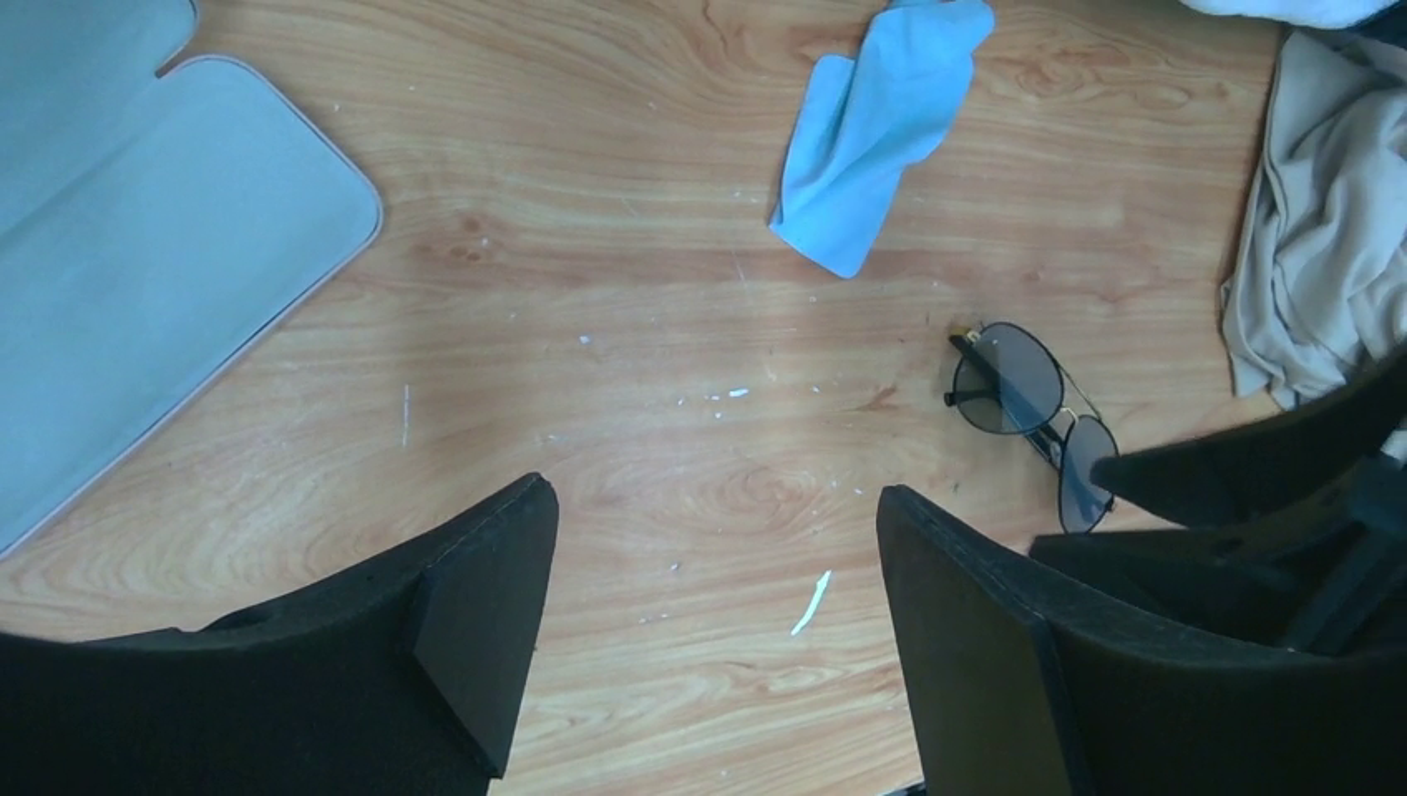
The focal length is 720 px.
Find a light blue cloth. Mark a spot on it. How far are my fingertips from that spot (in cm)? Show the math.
Where the fingertips would meet: at (712, 494), depth ≈ 14.9 cm
Light blue cloth: at (881, 103), depth ≈ 31.5 cm
Forward = object depth - fingertip depth = 31.5 - 14.9 = 16.6 cm
Right of the fingertips ≈ 7.4 cm
Down from the fingertips ≈ -15.2 cm
Distance = sqrt(forward^2 + right^2 + down^2) = sqrt(16.6^2 + 7.4^2 + (-15.2)^2) = 23.7 cm
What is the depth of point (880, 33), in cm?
31.3
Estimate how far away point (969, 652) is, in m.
0.10
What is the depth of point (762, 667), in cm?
32.6
